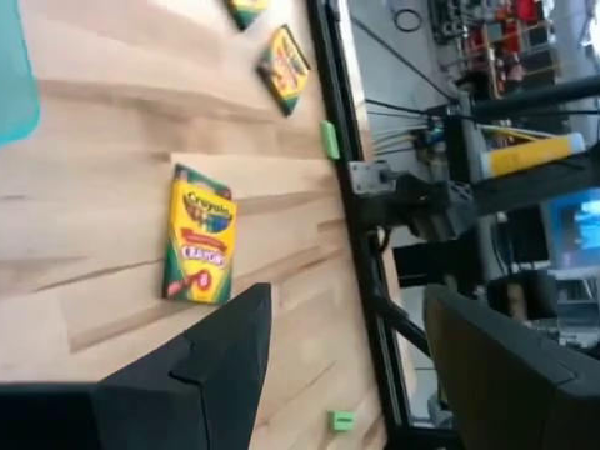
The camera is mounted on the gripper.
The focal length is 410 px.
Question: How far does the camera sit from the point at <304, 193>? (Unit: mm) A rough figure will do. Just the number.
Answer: 525

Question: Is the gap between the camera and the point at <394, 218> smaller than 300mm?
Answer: no

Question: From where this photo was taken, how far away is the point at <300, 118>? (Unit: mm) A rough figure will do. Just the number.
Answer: 544

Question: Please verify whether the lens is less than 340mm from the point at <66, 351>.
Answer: yes

